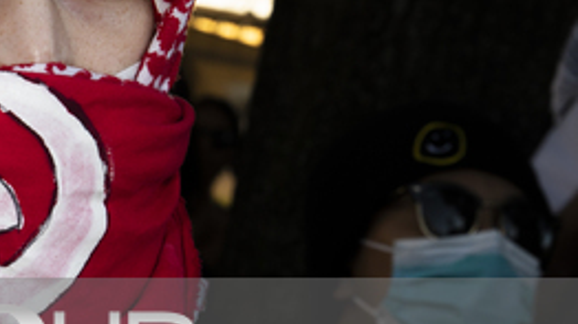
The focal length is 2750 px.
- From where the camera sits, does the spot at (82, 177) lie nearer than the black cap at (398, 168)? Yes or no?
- yes
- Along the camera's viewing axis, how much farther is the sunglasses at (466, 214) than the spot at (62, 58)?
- 0.83 m, approximately.
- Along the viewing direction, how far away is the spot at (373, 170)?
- It's 2.30 m away.
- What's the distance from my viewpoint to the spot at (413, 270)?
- Depth: 2.23 m.
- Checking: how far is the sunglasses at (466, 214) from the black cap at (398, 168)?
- They're about 0.08 m apart.
